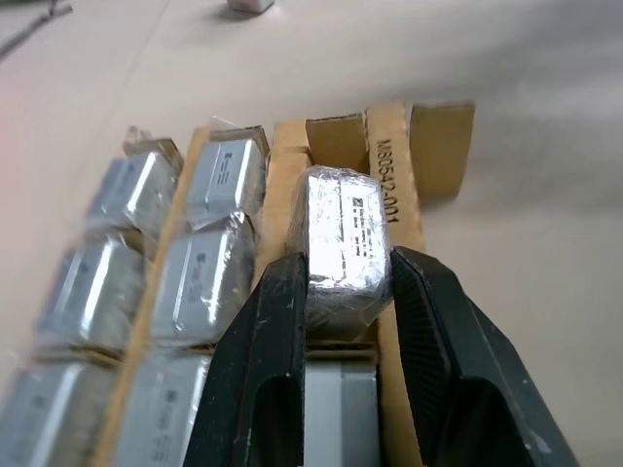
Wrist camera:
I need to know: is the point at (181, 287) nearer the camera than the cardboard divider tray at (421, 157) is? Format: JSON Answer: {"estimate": true}
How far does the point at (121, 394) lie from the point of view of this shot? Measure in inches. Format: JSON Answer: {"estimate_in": 4.5}
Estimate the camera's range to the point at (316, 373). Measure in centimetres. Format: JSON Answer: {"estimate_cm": 10.2}
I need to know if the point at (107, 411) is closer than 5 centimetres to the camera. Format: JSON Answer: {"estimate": false}
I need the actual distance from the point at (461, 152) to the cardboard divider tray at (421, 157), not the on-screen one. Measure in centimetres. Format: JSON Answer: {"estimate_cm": 1.7}
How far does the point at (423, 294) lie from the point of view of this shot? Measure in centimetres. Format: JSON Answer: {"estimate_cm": 7.5}
